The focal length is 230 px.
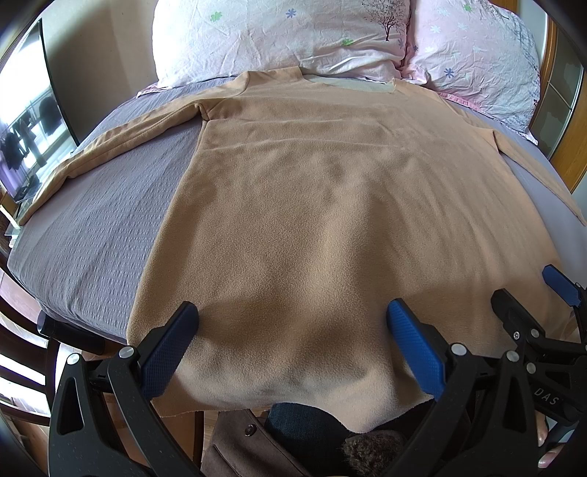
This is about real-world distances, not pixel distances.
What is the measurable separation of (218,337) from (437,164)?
0.238 meters

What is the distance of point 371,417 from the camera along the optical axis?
8.0 centimetres

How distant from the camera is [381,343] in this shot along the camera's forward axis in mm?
98

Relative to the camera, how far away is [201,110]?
0.221m

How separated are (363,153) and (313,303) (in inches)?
5.71

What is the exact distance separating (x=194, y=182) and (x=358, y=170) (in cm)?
13.3

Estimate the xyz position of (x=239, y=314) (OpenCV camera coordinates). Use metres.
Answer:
(-0.028, 0.038, 0.111)

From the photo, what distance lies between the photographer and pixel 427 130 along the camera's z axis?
0.745 feet

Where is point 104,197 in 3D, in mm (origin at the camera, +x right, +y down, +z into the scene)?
(-193, -44, 170)

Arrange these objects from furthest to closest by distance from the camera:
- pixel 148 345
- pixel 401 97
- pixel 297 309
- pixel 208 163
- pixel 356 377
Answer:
1. pixel 401 97
2. pixel 208 163
3. pixel 297 309
4. pixel 356 377
5. pixel 148 345

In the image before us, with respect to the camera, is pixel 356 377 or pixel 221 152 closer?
pixel 356 377

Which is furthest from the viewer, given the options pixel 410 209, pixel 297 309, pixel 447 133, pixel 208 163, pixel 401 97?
pixel 401 97

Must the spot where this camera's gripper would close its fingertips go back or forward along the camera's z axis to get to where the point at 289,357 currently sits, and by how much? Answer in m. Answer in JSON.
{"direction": "back", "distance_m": 0.034}

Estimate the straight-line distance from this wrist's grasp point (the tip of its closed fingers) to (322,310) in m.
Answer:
0.026

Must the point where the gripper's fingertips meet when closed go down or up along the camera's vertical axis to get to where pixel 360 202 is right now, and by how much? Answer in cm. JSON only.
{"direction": "up", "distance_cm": 6.1}

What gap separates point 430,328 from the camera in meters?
0.079

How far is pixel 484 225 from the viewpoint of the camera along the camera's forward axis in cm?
14.3

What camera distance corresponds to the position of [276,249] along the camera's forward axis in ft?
0.435

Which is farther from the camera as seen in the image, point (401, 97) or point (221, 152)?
point (401, 97)

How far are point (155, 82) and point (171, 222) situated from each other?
676 millimetres

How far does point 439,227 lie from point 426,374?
0.375 ft

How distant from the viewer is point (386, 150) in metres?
0.193

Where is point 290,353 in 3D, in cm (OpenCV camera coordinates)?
(-0.1, 5.3, 9.8)

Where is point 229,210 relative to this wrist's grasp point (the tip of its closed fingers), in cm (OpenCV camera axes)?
(-4.3, -5.5, 2.0)

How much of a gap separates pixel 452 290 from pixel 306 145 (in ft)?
0.549

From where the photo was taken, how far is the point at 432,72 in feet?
1.000

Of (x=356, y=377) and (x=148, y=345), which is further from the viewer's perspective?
(x=356, y=377)
